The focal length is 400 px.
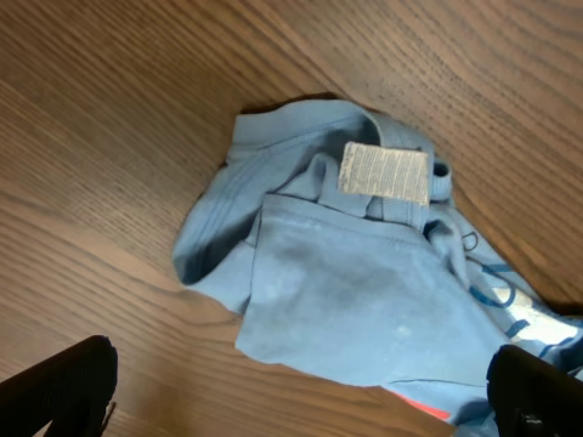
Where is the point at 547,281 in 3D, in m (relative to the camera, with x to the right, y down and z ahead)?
(0.180, 0.044, 0.269)

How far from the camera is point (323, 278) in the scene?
0.222 m

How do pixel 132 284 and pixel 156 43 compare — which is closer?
pixel 156 43

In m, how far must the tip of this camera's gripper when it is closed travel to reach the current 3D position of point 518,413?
0.049

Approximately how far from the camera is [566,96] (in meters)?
0.217

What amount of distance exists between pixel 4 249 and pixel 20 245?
1.0cm

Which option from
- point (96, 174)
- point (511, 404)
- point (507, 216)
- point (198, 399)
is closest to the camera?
point (511, 404)

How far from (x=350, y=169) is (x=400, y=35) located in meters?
0.074

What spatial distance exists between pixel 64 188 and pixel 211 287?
100 millimetres

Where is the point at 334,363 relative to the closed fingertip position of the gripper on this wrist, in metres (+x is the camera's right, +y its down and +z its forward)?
(0.025, 0.057, 0.152)

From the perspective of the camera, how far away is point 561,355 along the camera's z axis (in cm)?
27.3

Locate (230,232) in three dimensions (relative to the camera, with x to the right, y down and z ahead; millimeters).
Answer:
(-36, 8, 235)

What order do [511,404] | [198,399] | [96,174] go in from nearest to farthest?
1. [511,404]
2. [96,174]
3. [198,399]

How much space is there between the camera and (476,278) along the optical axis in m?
0.247

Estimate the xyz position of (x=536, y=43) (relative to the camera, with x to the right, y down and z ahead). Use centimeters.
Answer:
(13.1, -9.4, 20.5)

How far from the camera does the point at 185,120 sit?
0.214 metres

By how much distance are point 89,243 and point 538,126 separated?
276mm

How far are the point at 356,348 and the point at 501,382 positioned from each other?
0.159 meters

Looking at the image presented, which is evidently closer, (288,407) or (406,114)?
(406,114)

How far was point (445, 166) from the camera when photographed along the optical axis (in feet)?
0.734

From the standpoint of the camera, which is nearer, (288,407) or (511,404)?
(511,404)

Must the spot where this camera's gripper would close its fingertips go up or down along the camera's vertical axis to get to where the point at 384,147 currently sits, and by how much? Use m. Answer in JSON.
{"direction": "up", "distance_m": 0.070}

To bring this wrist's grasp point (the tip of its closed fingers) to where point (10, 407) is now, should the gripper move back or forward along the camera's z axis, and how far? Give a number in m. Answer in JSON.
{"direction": "back", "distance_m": 0.031}

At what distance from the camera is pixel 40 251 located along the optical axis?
0.242 meters

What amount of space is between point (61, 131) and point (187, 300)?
12.4cm

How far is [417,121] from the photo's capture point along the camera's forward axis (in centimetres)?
22.0

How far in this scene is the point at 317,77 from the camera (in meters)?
0.208
